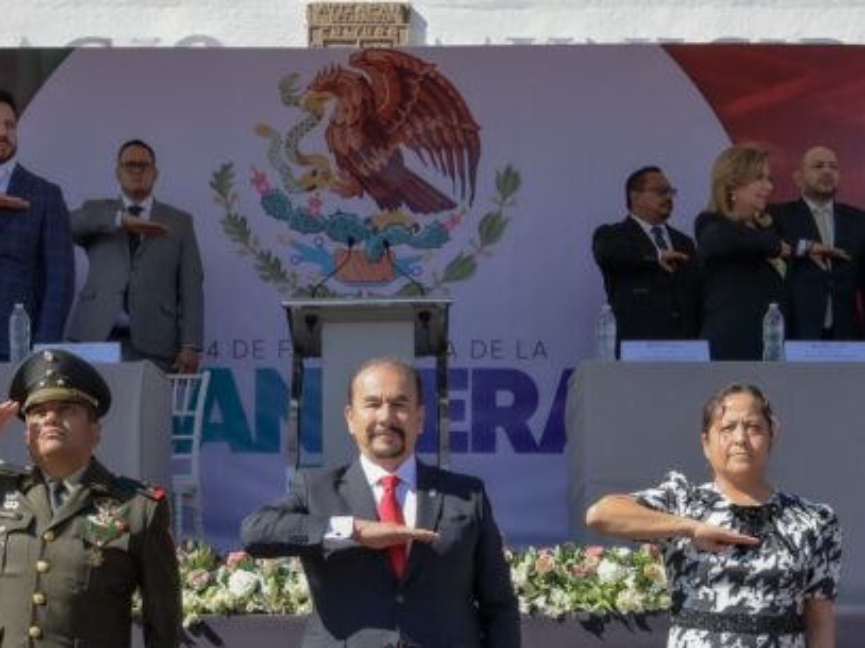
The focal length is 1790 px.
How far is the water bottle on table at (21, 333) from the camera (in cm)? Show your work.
Opposite edges: (19, 303), (19, 363)
Actual size ≈ 21.6 cm
Size in the image = 363 - 303 = 60 px
Distance = focal length · actual size / size in the image = 1790 · 21.6 / 60 = 644.4 cm
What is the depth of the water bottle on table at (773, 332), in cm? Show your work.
Opposite edges: (773, 302), (773, 361)
Actual size ≈ 19.9 cm
Size in the image = 361 - 302 = 59 px
Distance = focal length · actual size / size in the image = 1790 · 19.9 / 59 = 603.7 cm
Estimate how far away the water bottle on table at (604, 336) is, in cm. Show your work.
Opposite edges: (605, 305), (606, 360)
Actual size ≈ 22.1 cm
Size in the image = √((606 - 605)² + (360 - 305)²) = 55 px
Distance = focal length · actual size / size in the image = 1790 · 22.1 / 55 = 719.3 cm
